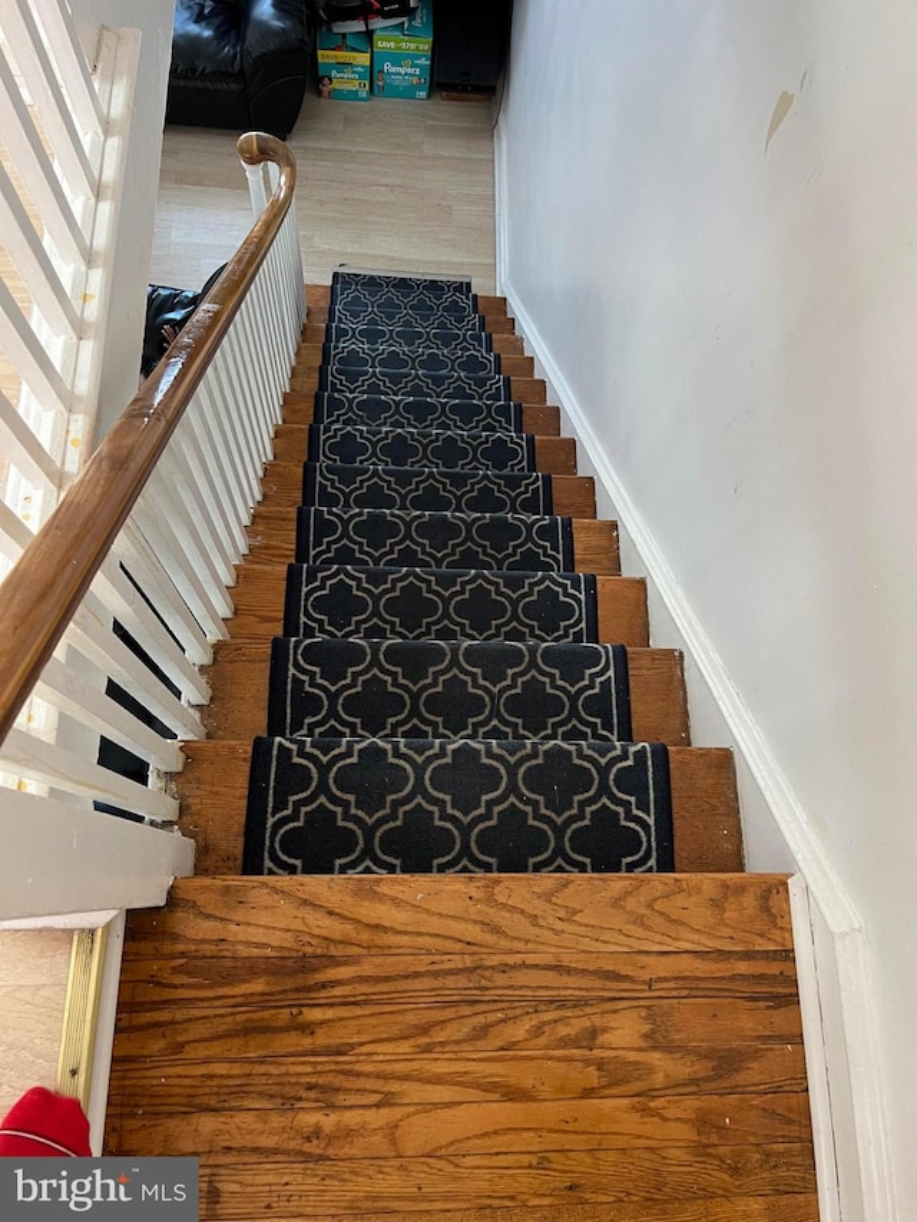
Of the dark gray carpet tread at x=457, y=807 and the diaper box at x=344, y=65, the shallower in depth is the dark gray carpet tread.
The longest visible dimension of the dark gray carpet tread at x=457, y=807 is 0.65 meters.
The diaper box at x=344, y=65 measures 0.24 meters across.
